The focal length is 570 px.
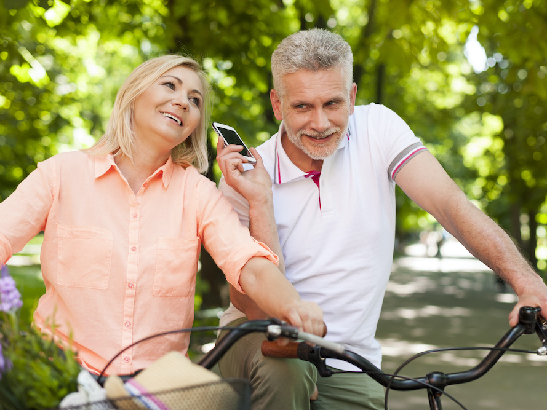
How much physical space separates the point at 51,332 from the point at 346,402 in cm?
139

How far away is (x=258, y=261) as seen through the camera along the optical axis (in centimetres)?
208

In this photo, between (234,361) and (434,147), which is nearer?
(234,361)

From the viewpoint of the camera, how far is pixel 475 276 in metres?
23.5

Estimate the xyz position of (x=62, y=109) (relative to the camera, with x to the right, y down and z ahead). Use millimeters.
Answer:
(-4249, -1921, 11534)

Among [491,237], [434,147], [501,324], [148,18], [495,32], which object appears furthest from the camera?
[434,147]

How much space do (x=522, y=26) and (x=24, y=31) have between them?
23.5ft

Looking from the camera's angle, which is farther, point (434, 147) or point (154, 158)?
point (434, 147)

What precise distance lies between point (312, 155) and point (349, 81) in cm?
38

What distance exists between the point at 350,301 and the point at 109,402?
4.77 ft

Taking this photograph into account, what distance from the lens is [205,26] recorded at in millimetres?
6095

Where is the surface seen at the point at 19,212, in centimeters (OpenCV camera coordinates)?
(-93, 3, 210)

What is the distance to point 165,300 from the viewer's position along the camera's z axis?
2.23m

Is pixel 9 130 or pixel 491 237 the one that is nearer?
pixel 491 237

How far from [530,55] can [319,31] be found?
327cm

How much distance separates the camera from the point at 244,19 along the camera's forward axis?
19.7 feet

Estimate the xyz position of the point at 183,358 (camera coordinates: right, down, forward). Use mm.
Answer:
(-214, 364, 1351)

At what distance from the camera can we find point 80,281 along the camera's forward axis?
86.5 inches

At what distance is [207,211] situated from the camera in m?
2.30

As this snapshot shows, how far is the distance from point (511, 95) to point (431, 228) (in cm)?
6456

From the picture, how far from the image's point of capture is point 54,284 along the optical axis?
222 centimetres

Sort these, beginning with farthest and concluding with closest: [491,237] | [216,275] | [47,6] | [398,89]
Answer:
[398,89]
[216,275]
[47,6]
[491,237]

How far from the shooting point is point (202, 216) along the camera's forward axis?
7.58 ft
